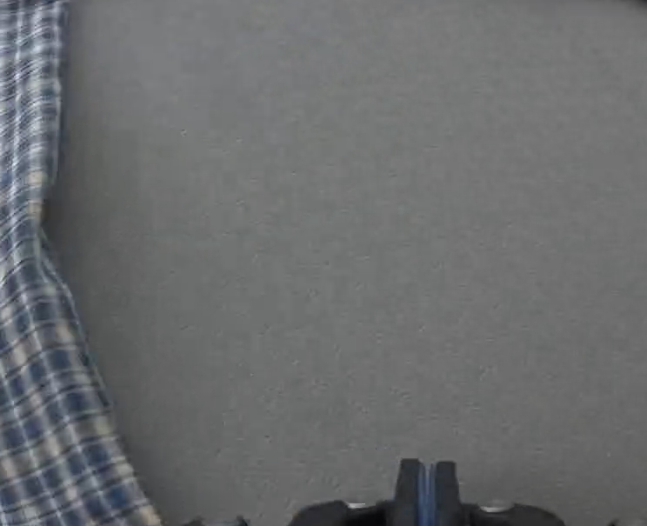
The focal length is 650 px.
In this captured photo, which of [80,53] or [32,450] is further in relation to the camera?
[80,53]

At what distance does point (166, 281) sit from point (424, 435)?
0.287 ft

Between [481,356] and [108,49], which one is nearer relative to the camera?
[481,356]

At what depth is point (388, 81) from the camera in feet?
0.792

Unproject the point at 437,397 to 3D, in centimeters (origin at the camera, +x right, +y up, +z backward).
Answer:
(3.2, -3.8, -17.8)

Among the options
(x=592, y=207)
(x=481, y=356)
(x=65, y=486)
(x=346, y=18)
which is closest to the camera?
(x=65, y=486)

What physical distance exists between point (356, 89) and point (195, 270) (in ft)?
0.312

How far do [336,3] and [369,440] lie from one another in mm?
185

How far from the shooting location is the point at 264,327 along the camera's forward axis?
185mm

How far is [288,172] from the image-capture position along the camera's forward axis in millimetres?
215

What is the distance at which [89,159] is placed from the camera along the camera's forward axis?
21.0 cm

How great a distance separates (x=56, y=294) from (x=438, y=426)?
0.119 meters

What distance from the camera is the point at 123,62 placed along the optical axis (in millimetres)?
236

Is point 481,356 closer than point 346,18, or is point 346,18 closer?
point 481,356

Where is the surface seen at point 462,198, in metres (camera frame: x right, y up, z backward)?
(0.047, 0.022, -0.216)

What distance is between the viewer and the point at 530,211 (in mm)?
216

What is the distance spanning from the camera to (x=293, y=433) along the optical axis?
0.557 ft

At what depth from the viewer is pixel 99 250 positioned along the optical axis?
0.193m

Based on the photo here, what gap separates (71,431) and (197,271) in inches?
2.37

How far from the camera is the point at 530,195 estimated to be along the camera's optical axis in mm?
220

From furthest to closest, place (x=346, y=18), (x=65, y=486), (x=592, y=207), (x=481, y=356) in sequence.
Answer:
(x=346, y=18) > (x=592, y=207) > (x=481, y=356) > (x=65, y=486)

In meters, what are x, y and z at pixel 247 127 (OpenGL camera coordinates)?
(-0.027, 0.048, -0.223)

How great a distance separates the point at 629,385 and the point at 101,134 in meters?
0.197
